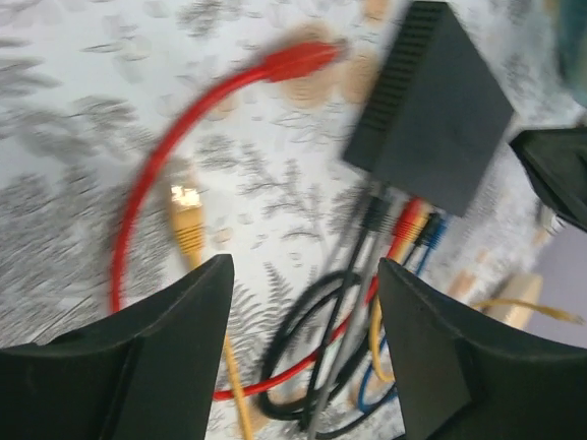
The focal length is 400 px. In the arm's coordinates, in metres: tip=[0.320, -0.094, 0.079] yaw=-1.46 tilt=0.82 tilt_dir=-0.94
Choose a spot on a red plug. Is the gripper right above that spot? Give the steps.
Red plug: at (300, 60)
Spot straight below the gripper: (213, 207)
Error right in the image ≈ 0.041 m
Error up in the image ≈ 0.064 m
Image right, in the arm's axes = (cos(yaw), sin(yaw)) = (cos(-1.46), sin(-1.46)) = (0.111, -0.994)
Image up, in the arm's axes = (-sin(yaw), cos(yaw)) = (0.994, 0.111)
Move = error right · image right + error up · image up = 0.041 · (0.111, -0.994) + 0.064 · (0.994, 0.111) = (0.068, -0.034) m
New position = tip + move = (0.320, -0.094) + (0.068, -0.034) = (0.388, -0.128) m
Length of the move = √(0.068² + (-0.034)²) = 0.076 m
Lined up (within 0.02 m)? 0.076 ≥ 0.02, so no
